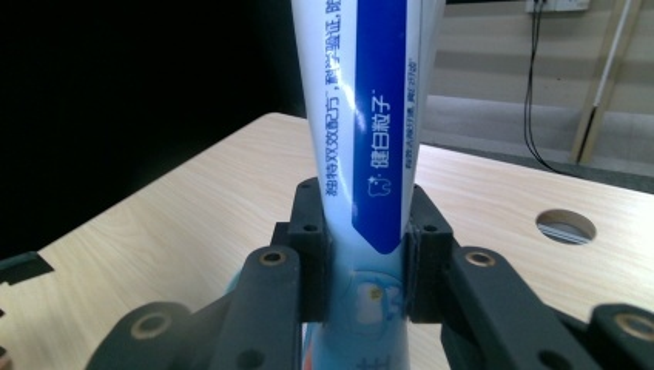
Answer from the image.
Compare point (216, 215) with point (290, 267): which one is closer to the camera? point (290, 267)
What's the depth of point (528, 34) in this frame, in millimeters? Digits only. 1140
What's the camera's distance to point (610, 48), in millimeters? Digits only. 1042
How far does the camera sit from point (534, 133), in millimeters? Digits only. 1302
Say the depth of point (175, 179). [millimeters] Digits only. 553
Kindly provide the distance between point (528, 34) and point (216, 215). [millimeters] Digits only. 1219
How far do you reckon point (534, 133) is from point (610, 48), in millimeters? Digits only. 352
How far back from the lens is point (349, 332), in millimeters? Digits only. 84
